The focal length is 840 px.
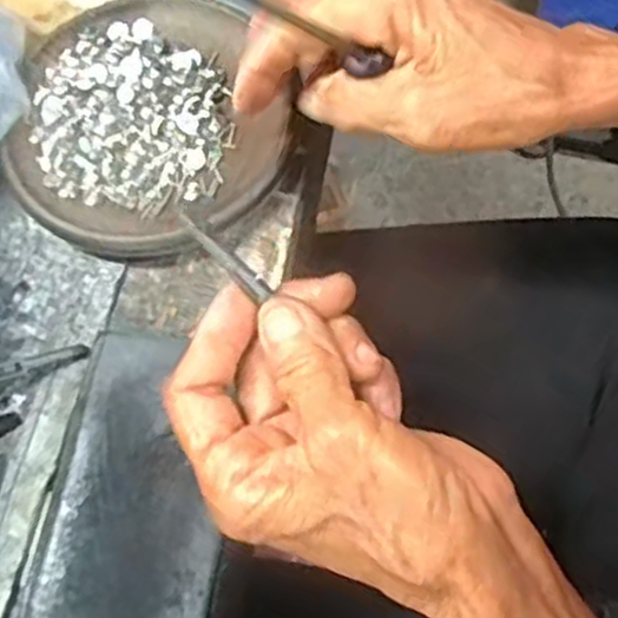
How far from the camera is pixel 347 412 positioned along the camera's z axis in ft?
0.757

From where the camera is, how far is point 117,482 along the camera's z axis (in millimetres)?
288

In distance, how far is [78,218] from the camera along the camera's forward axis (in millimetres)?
323

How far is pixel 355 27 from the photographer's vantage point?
0.265m

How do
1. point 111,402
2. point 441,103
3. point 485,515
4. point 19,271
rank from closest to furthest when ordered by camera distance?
1. point 485,515
2. point 441,103
3. point 111,402
4. point 19,271

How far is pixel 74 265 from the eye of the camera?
330 millimetres

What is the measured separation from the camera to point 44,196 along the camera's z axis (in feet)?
1.074

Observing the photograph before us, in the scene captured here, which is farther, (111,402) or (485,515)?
(111,402)

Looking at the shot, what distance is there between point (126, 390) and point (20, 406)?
4.2 centimetres

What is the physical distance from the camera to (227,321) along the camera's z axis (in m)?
0.263

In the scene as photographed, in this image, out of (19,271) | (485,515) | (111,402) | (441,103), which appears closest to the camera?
(485,515)

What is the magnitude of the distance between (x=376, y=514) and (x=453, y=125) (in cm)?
12.4

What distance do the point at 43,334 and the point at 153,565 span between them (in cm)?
9.9

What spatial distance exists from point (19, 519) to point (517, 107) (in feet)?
0.709

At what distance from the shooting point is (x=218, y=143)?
33.5 cm

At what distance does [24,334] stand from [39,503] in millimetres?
64

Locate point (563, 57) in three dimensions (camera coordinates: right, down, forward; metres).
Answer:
(0.083, -0.083, 0.266)

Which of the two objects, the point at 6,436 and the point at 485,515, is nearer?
the point at 485,515

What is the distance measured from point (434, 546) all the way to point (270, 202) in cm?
16.1

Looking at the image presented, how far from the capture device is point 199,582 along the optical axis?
27.3 centimetres

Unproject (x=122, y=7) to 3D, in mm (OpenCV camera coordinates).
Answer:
(-75, -124, 357)

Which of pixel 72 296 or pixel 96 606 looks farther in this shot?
pixel 72 296

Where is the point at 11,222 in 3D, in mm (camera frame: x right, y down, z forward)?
(-113, -33, 339)
